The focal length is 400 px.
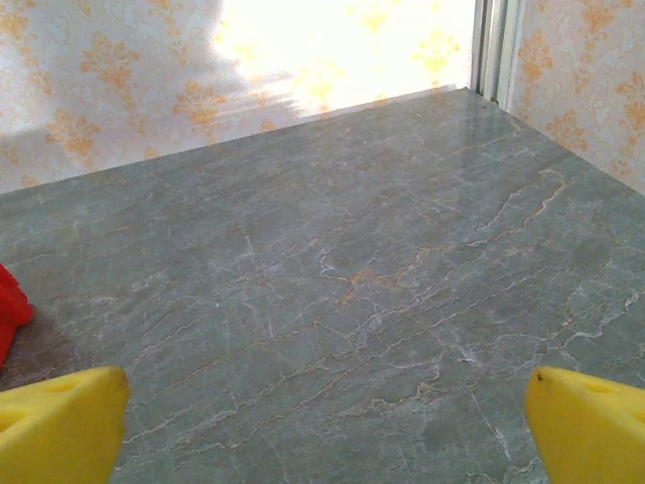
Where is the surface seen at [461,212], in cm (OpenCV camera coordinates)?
(9.7, -1.9, 28.4)

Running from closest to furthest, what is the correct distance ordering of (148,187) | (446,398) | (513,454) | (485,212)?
1. (513,454)
2. (446,398)
3. (485,212)
4. (148,187)

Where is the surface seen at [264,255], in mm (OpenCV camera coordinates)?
(-44, 12, 278)

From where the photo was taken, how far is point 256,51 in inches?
16.90

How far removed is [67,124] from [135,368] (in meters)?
0.343

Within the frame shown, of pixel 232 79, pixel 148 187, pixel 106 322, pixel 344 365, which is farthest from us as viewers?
pixel 232 79

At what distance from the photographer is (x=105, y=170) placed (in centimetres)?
43.6

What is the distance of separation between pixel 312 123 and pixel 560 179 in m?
0.261

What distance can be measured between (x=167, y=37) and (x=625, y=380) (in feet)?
1.518

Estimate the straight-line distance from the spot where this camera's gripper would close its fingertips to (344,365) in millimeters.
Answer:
112

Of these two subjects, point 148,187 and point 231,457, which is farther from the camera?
point 148,187

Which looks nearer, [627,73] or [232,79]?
[627,73]

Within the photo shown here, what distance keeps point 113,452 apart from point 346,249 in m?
0.197

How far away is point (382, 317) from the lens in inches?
8.71

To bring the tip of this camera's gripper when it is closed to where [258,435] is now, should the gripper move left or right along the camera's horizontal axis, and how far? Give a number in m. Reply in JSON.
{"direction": "left", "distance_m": 0.032}

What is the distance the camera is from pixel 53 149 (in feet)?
1.451

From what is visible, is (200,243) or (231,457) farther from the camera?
(200,243)

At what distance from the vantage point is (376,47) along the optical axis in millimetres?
454

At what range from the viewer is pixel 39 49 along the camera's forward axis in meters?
0.387

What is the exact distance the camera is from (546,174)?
12.02 inches

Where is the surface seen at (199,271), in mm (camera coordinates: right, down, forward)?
(-89, 23, 275)

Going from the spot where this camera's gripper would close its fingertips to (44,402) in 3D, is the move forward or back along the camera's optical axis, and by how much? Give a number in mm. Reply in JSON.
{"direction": "back", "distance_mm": 21}

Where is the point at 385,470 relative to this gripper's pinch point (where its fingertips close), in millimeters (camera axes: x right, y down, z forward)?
(24, 60, 67)

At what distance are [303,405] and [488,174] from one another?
0.763ft

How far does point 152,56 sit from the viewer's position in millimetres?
411

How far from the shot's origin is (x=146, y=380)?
0.692 feet

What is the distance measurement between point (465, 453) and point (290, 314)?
0.115 m
